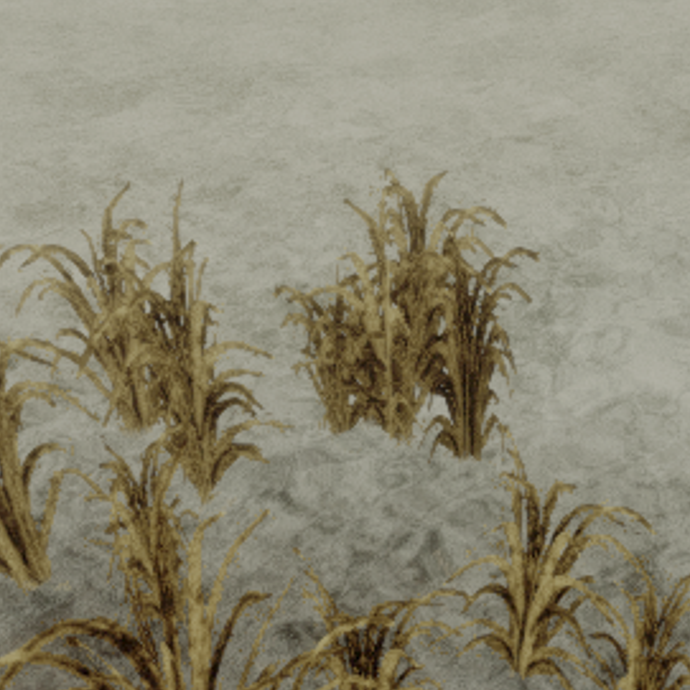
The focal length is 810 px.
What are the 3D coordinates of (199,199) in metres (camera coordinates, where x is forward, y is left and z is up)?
(8.01, 1.36, 1.43)

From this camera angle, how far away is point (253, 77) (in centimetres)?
1011

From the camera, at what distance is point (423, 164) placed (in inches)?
325

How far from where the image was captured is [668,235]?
23.0ft

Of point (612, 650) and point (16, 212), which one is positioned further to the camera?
point (16, 212)

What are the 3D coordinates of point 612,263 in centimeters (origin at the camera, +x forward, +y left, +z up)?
(679, -232, 70)

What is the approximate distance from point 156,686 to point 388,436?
2560mm

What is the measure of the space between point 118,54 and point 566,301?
7370 millimetres

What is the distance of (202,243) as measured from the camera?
7.47 m

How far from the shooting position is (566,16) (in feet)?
36.7

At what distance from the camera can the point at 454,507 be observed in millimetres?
5132

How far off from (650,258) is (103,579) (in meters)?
4.77

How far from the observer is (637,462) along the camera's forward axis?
524 centimetres

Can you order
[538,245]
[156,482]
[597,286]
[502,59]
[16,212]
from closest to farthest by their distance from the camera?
[156,482] < [597,286] < [538,245] < [16,212] < [502,59]

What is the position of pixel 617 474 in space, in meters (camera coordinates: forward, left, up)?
(5.18, -1.75, -0.81)

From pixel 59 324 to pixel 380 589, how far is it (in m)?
3.46

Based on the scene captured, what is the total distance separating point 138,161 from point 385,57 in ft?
12.0

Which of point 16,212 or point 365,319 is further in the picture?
point 16,212

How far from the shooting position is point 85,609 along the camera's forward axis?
4.89m

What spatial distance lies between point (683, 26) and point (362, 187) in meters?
6.14

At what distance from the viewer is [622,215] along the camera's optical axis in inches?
288

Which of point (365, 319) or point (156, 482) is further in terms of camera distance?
point (365, 319)

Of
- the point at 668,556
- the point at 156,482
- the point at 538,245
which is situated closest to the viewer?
the point at 156,482
